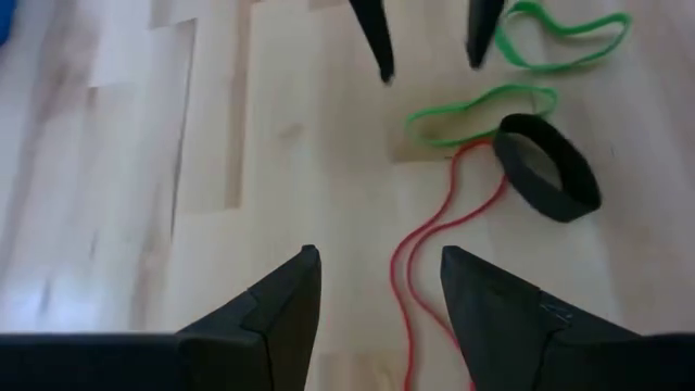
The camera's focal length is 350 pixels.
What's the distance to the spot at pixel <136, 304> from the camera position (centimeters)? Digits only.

19.7

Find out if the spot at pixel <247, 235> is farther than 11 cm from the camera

Yes

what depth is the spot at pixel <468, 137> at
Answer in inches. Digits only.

7.2

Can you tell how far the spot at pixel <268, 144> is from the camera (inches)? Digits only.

8.3

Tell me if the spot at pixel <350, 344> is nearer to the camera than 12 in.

Yes

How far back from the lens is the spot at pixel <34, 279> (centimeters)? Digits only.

21.7

